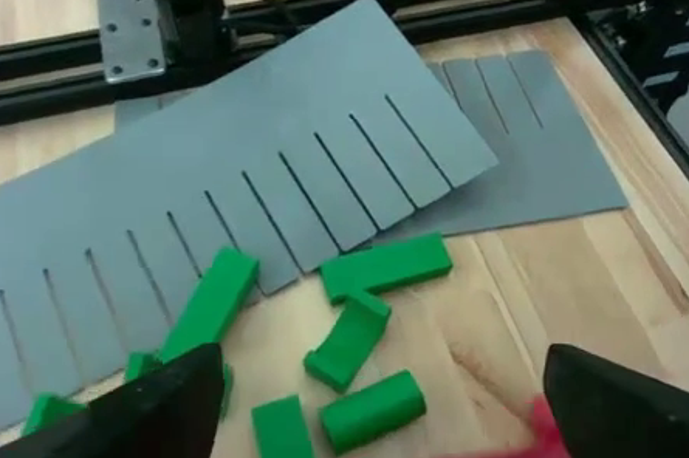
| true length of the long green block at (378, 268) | 90 millimetres |
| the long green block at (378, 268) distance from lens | 353 millimetres |
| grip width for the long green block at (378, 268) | 32 millimetres |
